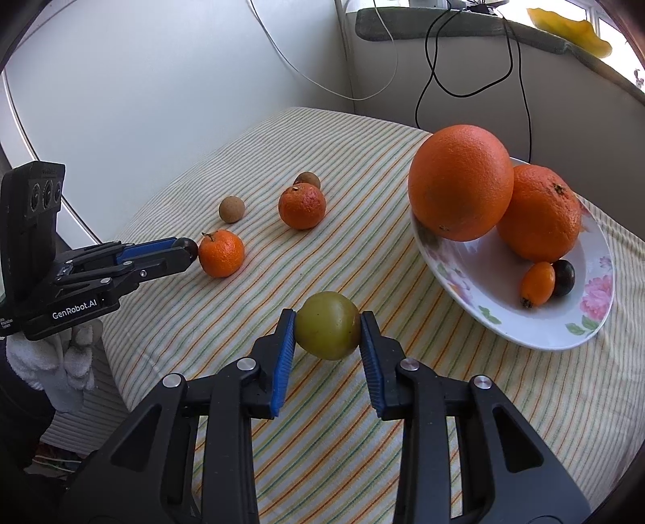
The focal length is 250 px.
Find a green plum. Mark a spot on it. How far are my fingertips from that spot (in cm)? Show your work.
Where the fingertips would meet: pixel (326, 323), depth ≈ 12.9 cm
Green plum: pixel (327, 321), depth ≈ 10.9 cm
Forward = object depth − fingertip depth = 10.9 − 12.9 = -2.0 cm
Right of the fingertips ≈ 0.0 cm
Down from the fingertips ≈ -0.7 cm
Straight-line distance = √(forward² + right² + down²) = √((-2.0)² + 0.0² + (-0.7)²) = 2.1 cm
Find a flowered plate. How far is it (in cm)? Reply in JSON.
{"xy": [480, 271], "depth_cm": 14.1}
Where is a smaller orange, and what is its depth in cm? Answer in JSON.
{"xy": [220, 252], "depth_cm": 17.3}
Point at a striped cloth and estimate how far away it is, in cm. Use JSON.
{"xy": [327, 459], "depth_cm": 9.6}
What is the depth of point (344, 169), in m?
0.248
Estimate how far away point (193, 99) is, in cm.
28.7
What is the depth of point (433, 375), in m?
0.070
